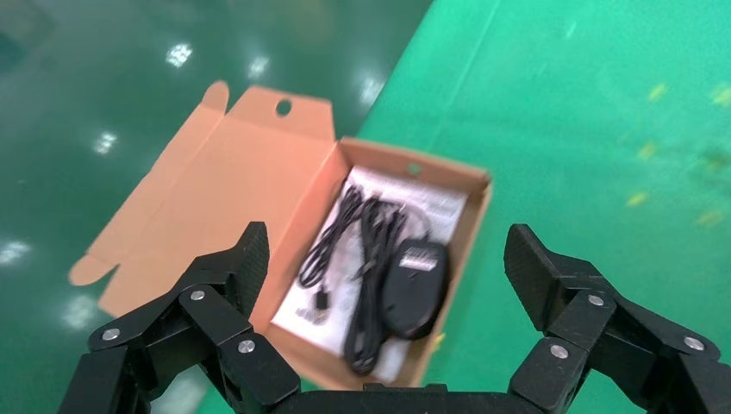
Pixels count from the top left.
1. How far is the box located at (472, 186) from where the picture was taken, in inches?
Looks like 15.8 in.
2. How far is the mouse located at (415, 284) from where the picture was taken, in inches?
Looks like 14.1 in.
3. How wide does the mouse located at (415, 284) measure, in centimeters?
It measures about 5.9 cm.
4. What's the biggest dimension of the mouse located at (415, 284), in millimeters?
It measures roughly 100 mm.
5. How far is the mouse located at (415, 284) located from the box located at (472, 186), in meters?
They're about 0.125 m apart.
